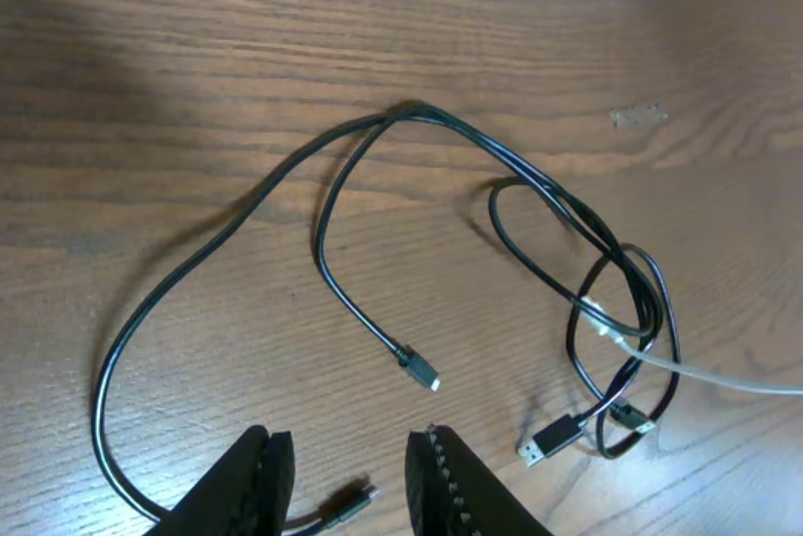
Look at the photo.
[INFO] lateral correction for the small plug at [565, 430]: right 13.4 centimeters
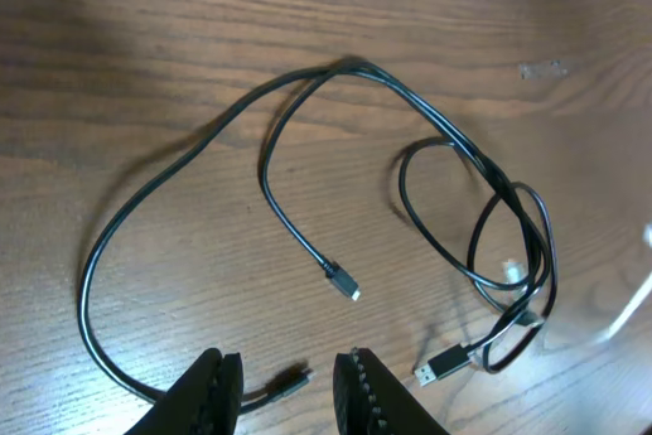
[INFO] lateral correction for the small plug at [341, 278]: right 3.4 centimeters
